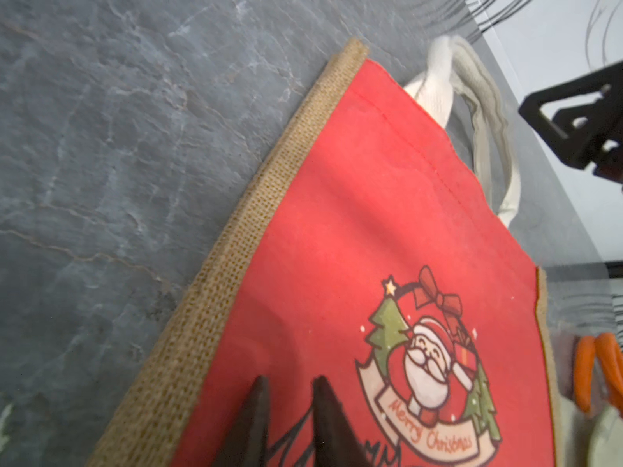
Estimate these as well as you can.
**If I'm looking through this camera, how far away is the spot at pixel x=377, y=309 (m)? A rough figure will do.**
0.14 m

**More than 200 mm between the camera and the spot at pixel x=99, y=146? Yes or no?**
no

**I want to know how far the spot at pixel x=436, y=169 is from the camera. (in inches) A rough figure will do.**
8 in

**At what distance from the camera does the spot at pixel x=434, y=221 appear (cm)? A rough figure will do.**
19 cm

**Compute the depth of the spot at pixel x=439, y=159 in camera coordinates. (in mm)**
198 mm

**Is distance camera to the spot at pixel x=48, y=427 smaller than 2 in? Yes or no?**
no

